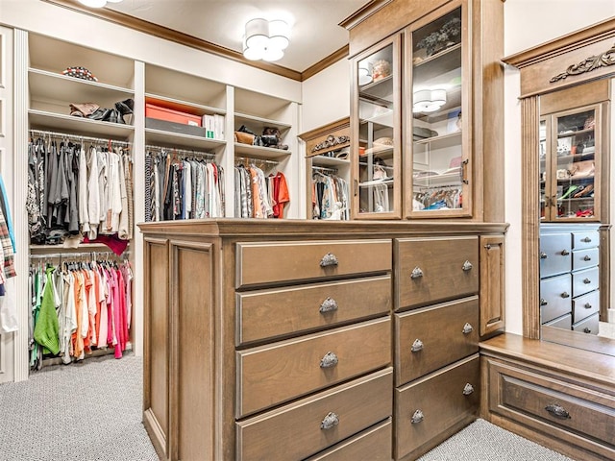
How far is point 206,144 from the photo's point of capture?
3404 mm

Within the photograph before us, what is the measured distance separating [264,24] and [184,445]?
290 cm

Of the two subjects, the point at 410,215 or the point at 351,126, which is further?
the point at 351,126

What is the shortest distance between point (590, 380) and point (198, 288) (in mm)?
1660

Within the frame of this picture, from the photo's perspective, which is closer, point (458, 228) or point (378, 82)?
point (458, 228)

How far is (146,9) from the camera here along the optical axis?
2729mm

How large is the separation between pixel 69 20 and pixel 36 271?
1.89 metres

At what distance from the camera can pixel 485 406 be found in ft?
5.98

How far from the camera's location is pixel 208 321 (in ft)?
3.37

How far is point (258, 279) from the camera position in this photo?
101 centimetres

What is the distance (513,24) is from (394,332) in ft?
6.53

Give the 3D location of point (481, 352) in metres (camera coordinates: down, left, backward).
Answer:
(0.66, -0.93, -1.84)

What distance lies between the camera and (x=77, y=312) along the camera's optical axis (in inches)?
102

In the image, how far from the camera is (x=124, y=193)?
2779 millimetres

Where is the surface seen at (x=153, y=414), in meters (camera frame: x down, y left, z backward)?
(0.85, 0.71, -1.58)

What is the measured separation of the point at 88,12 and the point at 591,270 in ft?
12.4

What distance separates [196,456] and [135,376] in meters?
1.54

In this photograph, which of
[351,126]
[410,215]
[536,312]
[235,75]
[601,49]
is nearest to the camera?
[601,49]

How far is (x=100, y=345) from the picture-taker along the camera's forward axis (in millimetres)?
2656

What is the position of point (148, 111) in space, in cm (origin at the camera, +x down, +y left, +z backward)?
(-103, 138, -298)

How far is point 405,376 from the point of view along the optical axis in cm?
145

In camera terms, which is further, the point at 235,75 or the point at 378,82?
the point at 235,75

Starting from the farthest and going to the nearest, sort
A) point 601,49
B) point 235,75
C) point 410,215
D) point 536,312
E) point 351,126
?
point 235,75 > point 351,126 > point 410,215 > point 536,312 > point 601,49
